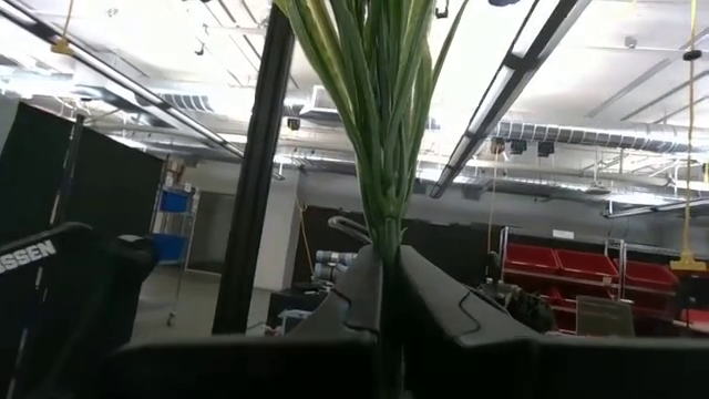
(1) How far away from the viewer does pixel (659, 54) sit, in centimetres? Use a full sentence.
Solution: Along the camera's viewing axis, pixel (659, 54) is 278.5 cm out.
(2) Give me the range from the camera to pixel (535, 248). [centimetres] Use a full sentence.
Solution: From where the picture was taken, pixel (535, 248) is about 383.4 cm away.
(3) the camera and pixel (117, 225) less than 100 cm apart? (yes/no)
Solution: No
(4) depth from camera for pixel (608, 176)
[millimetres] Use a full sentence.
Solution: The distance between the lens and pixel (608, 176) is 4249 mm.
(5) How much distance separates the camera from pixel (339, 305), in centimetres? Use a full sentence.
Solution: Along the camera's viewing axis, pixel (339, 305) is 6.9 cm out.
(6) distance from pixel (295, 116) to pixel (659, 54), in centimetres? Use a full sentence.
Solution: Taking depth into account, pixel (295, 116) and pixel (659, 54) are 344.2 cm apart.
